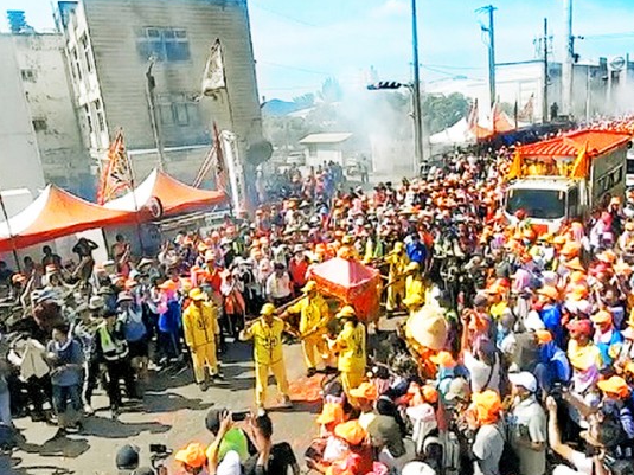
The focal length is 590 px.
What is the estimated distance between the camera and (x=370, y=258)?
812 cm

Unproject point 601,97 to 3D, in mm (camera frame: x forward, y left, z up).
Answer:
(30743, -15454, 7600)

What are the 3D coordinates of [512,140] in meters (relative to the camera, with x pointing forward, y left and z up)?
(23.71, -8.11, 4.03)

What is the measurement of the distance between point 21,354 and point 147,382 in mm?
1485

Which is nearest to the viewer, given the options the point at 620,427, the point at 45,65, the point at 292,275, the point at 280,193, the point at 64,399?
the point at 620,427

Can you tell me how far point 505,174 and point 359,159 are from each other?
16.8 metres

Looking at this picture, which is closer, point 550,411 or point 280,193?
point 550,411

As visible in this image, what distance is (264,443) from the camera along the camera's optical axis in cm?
354

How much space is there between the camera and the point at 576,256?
695cm

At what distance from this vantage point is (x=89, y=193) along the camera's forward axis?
20428 mm

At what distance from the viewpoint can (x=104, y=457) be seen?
5.60 metres

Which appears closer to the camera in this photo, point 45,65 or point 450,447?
point 450,447

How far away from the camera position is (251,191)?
47.1ft

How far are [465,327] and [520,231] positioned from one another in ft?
13.2

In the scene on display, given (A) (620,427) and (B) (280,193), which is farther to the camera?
(B) (280,193)

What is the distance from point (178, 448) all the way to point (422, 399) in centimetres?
277

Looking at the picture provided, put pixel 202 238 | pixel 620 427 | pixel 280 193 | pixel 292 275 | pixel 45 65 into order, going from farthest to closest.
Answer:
pixel 45 65
pixel 280 193
pixel 202 238
pixel 292 275
pixel 620 427

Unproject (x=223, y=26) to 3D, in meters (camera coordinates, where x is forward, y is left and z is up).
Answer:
(15.91, 2.50, 5.67)

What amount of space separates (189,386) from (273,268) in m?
1.98

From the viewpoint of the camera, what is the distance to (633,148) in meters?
16.9

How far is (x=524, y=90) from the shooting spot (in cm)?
3244

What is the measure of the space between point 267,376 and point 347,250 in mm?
2074

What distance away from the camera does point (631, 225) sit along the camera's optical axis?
315 inches
